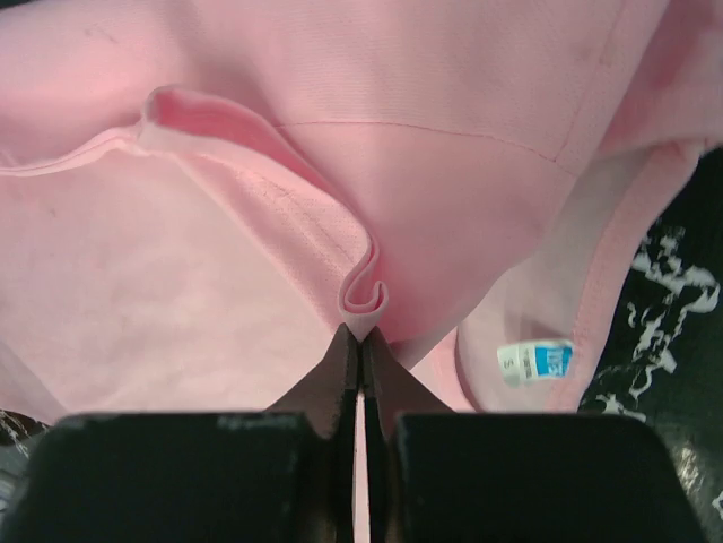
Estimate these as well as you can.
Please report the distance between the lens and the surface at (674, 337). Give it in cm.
About 16.0 cm.
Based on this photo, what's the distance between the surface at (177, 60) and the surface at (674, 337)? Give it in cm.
It's about 23.5 cm.
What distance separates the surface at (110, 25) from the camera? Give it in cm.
Looks like 19.7 cm.
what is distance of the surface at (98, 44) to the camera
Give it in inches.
Its depth is about 8.1 in.
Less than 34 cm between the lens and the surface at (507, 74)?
Yes
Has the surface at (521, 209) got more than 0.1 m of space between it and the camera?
Yes
